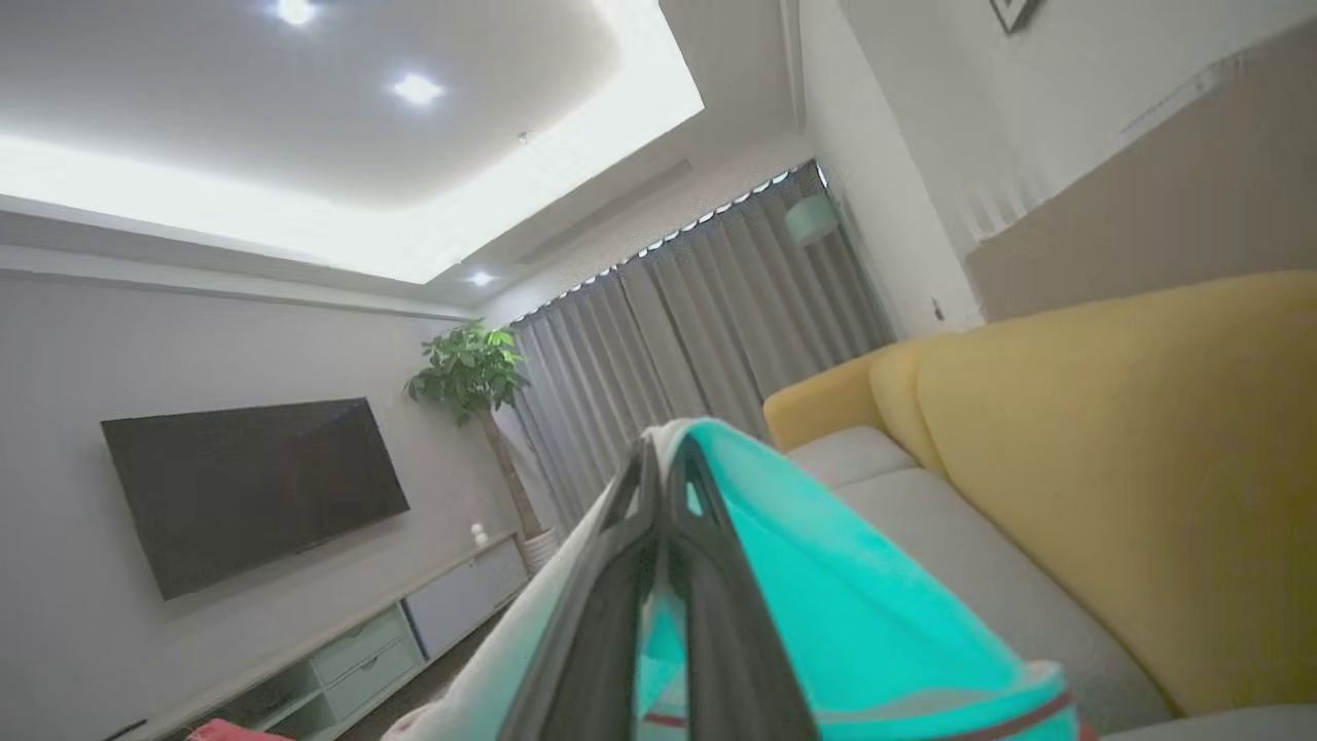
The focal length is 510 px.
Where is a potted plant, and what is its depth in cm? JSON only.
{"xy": [473, 382], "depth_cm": 351.6}
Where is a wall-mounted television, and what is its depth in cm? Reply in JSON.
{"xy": [258, 480], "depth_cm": 227.8}
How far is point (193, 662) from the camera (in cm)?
188.2
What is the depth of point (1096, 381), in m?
0.53
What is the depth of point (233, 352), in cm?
246.0
